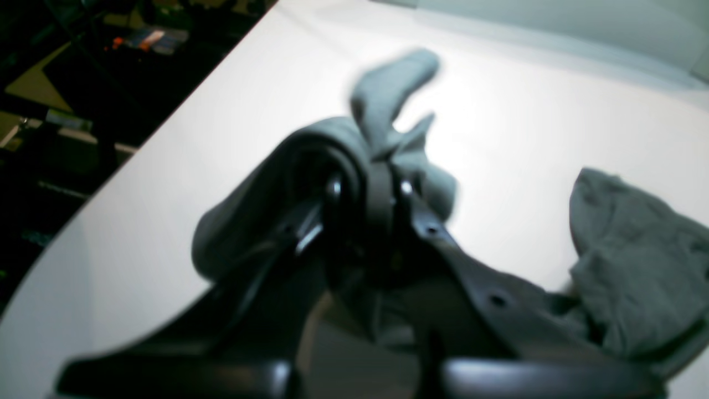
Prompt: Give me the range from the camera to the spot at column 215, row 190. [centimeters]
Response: About 33.9 cm

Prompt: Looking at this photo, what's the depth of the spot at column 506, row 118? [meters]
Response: About 0.430 m

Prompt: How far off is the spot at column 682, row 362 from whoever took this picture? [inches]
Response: About 9.3 in

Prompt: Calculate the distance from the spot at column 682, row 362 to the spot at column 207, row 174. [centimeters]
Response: About 48.4 cm

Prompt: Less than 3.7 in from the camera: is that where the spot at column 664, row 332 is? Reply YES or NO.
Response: NO

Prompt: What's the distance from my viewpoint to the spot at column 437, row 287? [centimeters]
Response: About 7.7 cm

